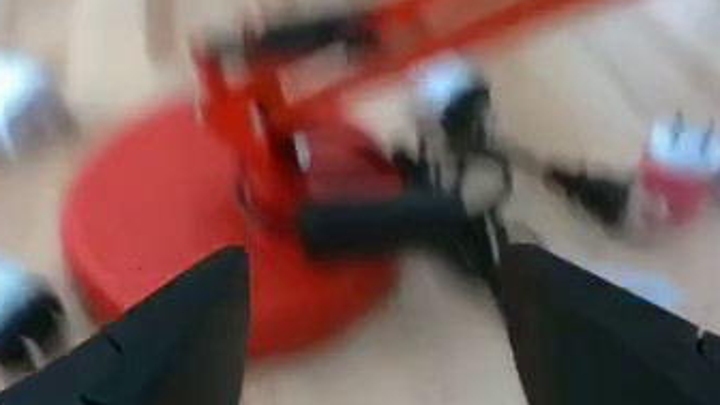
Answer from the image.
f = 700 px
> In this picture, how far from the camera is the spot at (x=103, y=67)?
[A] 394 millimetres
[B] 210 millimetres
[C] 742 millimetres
A
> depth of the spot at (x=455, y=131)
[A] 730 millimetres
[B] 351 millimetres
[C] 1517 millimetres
B
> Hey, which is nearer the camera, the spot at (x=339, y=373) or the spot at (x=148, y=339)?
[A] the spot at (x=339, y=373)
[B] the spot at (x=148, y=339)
B
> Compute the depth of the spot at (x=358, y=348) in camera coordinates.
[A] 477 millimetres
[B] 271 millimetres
B
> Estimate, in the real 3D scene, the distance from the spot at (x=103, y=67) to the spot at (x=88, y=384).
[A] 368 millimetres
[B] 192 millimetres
A
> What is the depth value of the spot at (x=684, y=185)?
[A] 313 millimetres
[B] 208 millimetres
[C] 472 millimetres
A
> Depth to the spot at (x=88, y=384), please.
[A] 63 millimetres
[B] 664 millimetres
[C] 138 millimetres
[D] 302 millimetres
A
